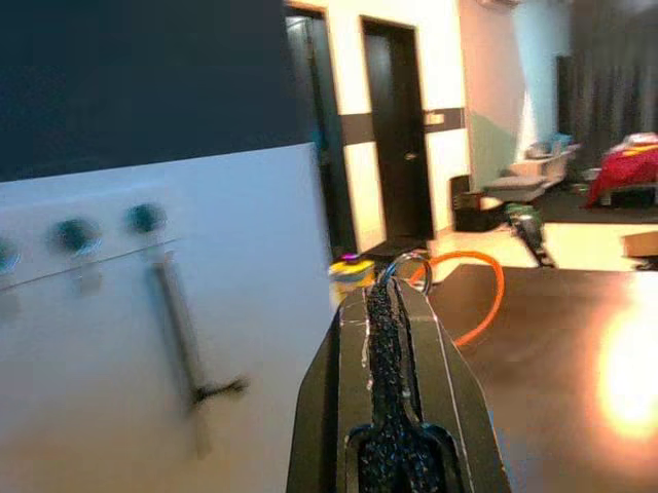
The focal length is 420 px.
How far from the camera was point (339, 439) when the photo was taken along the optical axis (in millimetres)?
65

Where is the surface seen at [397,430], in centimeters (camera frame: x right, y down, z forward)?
(1.0, 2.9, 6.5)

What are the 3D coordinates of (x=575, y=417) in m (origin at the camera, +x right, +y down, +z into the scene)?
(0.278, 0.196, 0.477)

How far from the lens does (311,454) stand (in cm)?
6.4

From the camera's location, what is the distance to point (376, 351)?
79 mm

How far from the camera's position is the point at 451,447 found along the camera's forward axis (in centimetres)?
6.2

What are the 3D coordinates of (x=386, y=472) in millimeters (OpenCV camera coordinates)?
(8, 34, 62)

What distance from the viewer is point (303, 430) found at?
0.225ft

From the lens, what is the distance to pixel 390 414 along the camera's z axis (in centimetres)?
6.8

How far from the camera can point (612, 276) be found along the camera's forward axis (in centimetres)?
88.5

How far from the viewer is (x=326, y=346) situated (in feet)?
0.27

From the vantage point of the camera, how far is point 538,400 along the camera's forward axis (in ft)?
1.70
